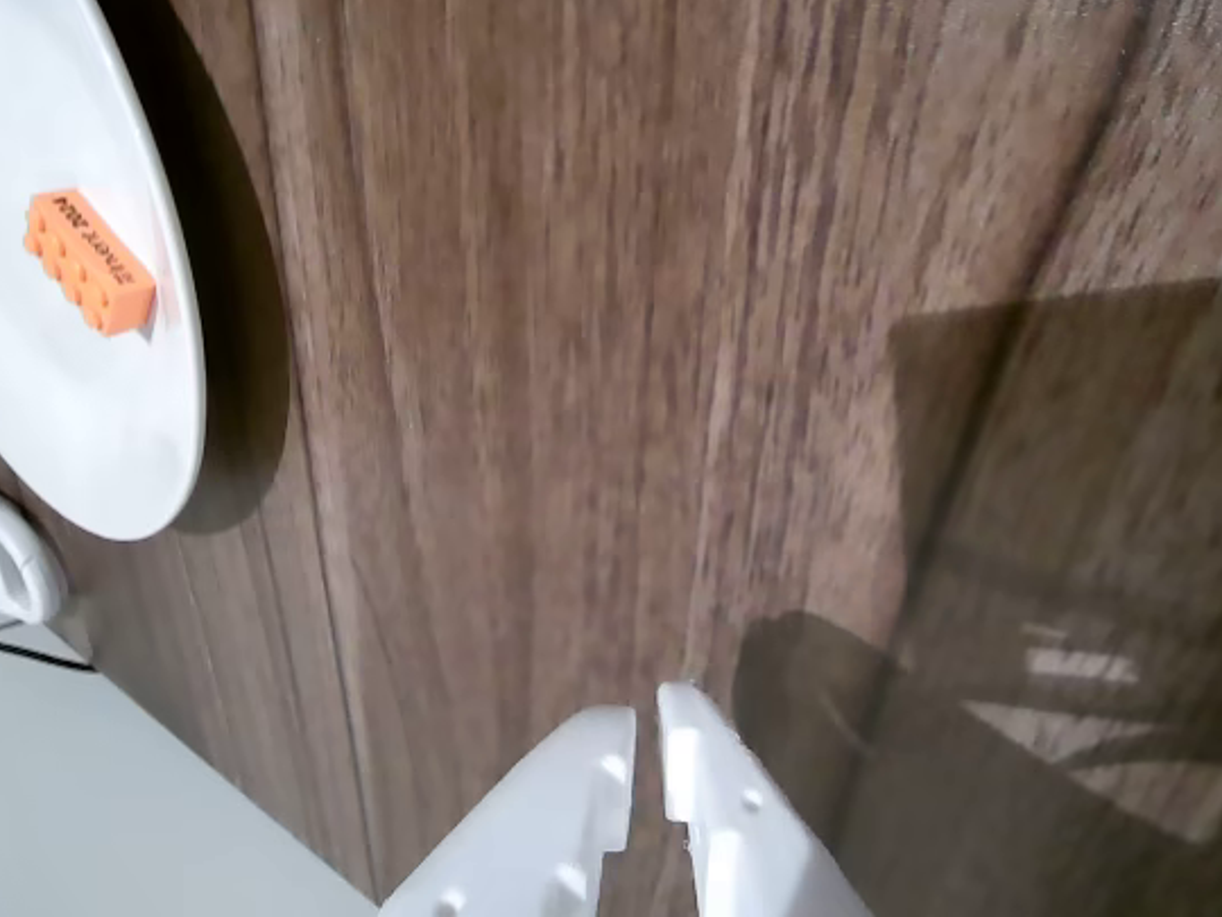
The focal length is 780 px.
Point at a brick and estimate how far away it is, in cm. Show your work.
Position in the image: (91, 261)
Endpoints: (37, 198), (141, 326)
Apparent span = sqrt((141 - 37)^2 + (326 - 198)^2) = 165 px
Real span ≈ 4.2 cm
Distance = focal length * real span / apparent span = 780 * 4.2 / 165 = 19.9 cm
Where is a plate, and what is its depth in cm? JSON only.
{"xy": [30, 397], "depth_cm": 27.6}
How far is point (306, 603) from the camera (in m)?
0.242
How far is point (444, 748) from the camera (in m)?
0.223
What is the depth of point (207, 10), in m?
0.171
